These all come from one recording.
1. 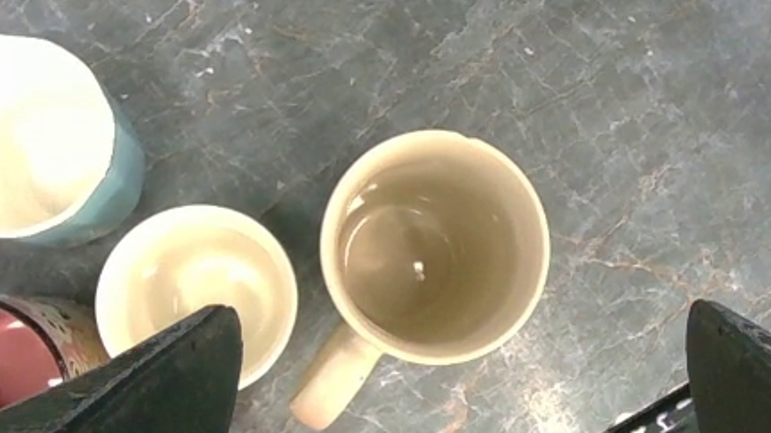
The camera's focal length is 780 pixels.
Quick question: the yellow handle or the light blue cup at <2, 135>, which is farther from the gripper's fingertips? the light blue cup
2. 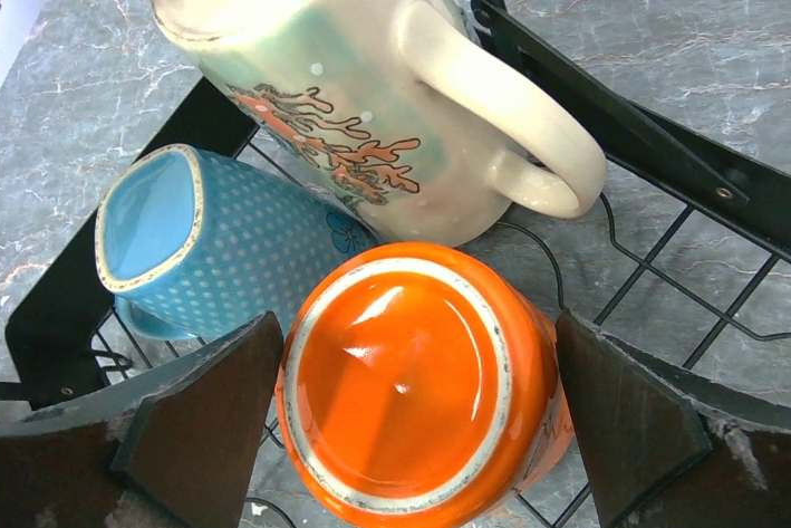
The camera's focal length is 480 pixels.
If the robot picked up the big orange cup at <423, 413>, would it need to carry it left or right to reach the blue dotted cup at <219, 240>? left
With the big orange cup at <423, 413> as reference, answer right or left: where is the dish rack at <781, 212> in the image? right
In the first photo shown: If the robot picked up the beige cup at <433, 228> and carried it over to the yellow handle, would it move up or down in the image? down
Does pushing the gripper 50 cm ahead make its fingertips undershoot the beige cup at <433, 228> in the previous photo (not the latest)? no
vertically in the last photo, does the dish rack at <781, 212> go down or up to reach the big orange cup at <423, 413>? down
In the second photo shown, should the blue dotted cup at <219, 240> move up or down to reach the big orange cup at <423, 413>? down
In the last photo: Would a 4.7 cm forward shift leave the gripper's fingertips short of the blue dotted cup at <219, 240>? no
